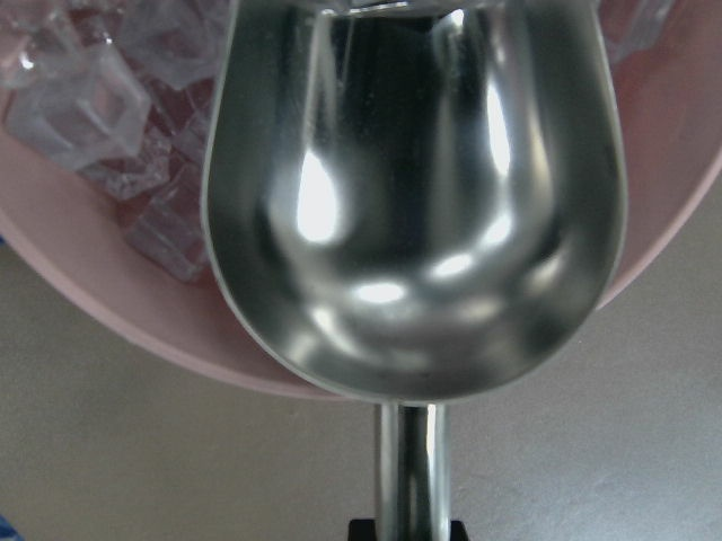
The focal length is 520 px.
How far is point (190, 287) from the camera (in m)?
0.151
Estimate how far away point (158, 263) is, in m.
0.149
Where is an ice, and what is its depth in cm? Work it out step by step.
Position in the image: (81, 117)
Endpoints: (35, 149), (139, 83)
Size in the image = sqrt((139 - 35)**2 + (149 - 83)**2) = 123 px
True size ~ 3.1 cm
Depth = focal length * true size / size in the image = 520 * 3.1 / 123 = 13.1 cm
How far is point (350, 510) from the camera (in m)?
0.281
